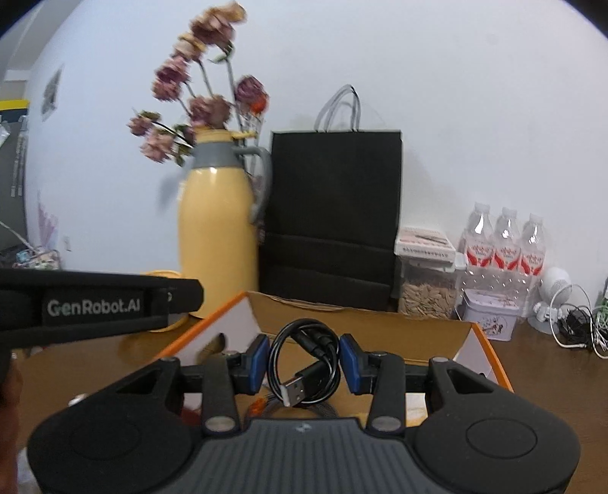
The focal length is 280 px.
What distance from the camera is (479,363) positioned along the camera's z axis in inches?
10.71

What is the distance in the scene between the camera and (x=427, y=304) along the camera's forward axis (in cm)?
44.7

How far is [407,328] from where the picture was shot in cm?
35.1

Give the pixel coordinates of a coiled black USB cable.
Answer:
[304, 364]

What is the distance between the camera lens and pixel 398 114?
487 millimetres

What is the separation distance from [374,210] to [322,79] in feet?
1.113

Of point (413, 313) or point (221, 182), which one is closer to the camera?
point (221, 182)

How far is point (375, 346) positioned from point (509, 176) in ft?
1.438

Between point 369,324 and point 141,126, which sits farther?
point 141,126

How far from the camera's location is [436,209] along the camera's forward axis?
0.518 meters

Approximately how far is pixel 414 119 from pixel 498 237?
0.942 ft

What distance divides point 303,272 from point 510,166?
0.481m

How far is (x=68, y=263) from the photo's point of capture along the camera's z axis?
120.6 cm

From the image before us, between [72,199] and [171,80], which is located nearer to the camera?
[171,80]

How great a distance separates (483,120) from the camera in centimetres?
42.2

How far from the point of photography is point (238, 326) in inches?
14.59

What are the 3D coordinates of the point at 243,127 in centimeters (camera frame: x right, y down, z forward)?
(-11.4, -26.9, 46.2)

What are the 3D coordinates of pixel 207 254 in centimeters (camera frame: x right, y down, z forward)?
(-15.3, -3.2, 42.7)
